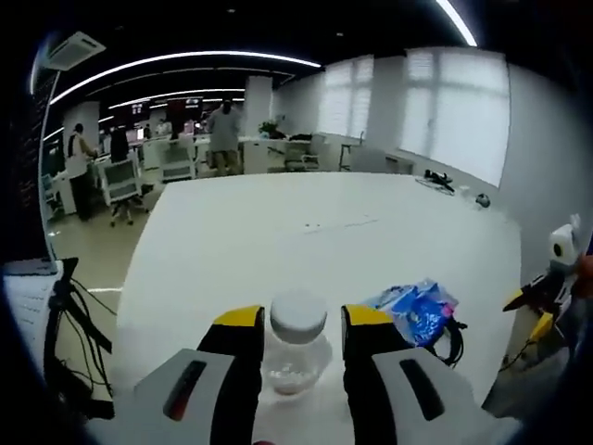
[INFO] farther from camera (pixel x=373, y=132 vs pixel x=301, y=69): Pixel x=301, y=69
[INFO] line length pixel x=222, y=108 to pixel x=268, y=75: 12.0 feet
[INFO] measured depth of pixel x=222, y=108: 7.2 feet
